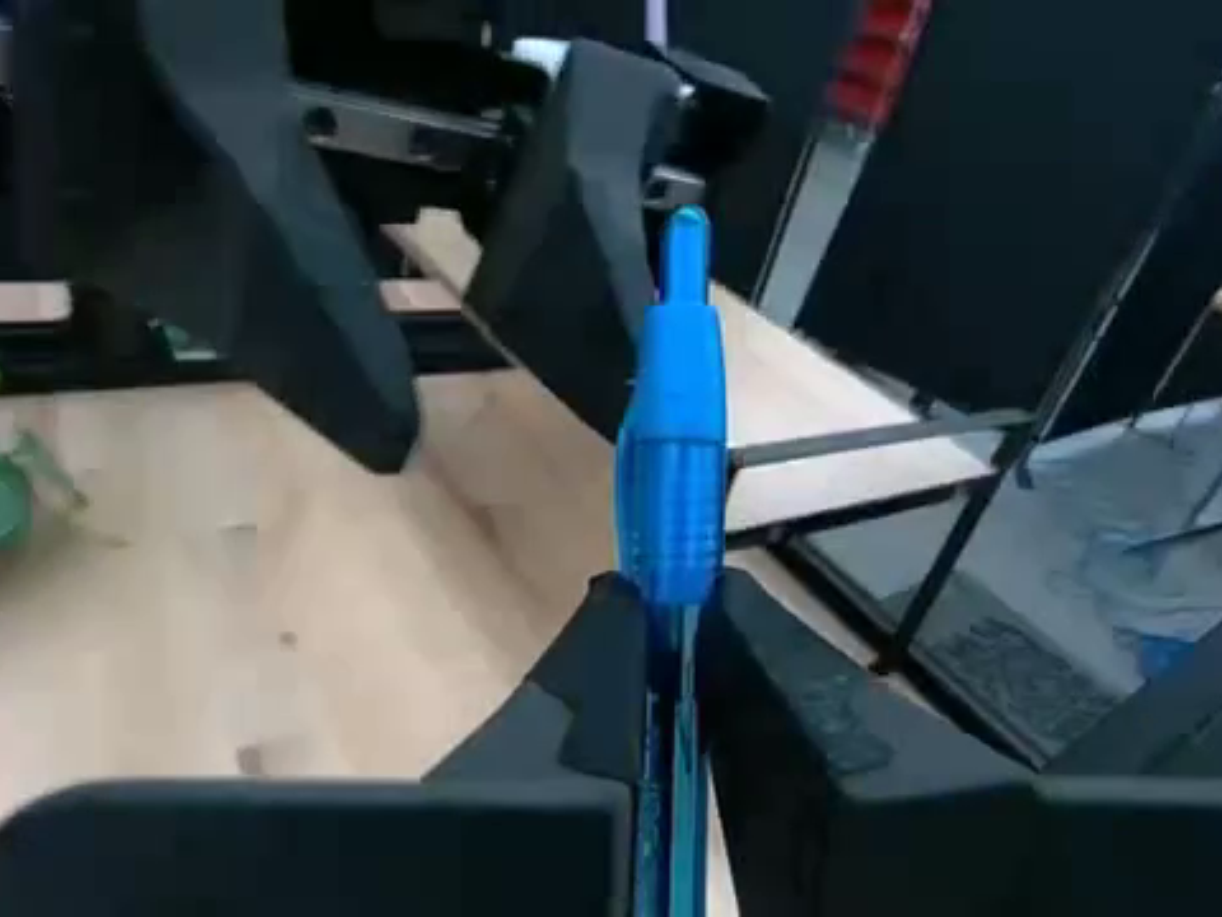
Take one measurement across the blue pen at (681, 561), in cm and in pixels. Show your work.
Physical size ≈ 1.2 cm
Edges: (619, 561), (719, 561)
Apparent size = 719 − 619 = 100 px
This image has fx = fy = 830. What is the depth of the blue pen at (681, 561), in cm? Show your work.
Depth = focal length × physical size ÷ apparent size = 830 × 1.2 ÷ 100 = 10.0 cm
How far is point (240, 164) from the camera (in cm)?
10.7
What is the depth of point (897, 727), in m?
0.065
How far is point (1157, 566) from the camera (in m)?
2.261
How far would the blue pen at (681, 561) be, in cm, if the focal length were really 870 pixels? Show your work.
Depth = focal length × physical size ÷ apparent size = 870 × 1.2 ÷ 100 = 10.4 cm
